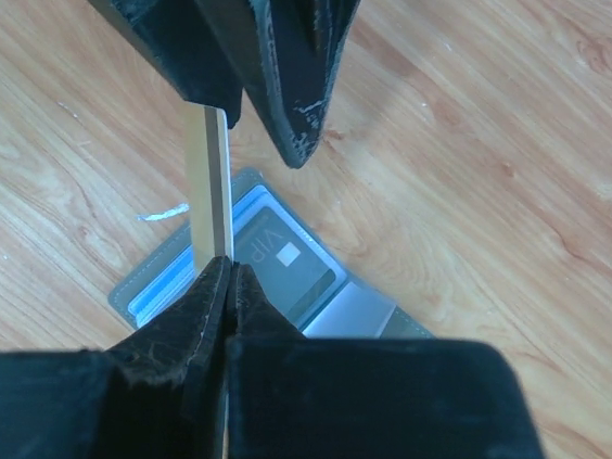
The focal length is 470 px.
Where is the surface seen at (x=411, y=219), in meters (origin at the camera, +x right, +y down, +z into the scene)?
(0.059, -0.006, 0.276)

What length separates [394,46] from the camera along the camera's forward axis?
0.283 meters

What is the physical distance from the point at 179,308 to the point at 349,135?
19.5 cm

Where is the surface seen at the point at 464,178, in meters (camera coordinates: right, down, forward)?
(0.092, -0.030, 0.285)

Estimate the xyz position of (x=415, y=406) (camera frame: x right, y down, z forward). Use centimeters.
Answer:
(0.7, 1.2, 3.3)

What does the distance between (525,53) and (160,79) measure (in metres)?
0.224

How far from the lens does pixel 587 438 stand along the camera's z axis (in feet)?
0.947

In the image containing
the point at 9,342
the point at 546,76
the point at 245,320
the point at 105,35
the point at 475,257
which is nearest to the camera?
the point at 245,320

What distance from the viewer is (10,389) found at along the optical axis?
30mm

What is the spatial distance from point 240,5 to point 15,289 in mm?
203

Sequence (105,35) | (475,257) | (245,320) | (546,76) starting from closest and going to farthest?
(245,320), (105,35), (475,257), (546,76)

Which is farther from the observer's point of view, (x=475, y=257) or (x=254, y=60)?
(x=475, y=257)

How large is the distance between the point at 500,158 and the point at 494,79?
4.9 centimetres

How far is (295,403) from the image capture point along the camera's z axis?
32 millimetres

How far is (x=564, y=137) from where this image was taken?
0.302 metres

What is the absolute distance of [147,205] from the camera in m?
0.243

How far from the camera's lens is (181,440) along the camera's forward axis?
57 mm

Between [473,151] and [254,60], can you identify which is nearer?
[254,60]

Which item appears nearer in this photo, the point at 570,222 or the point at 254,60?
the point at 254,60

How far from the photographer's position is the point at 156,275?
233 mm

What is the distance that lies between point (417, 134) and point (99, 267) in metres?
0.195

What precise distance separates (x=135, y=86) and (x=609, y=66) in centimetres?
29.4

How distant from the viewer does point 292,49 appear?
0.122 metres
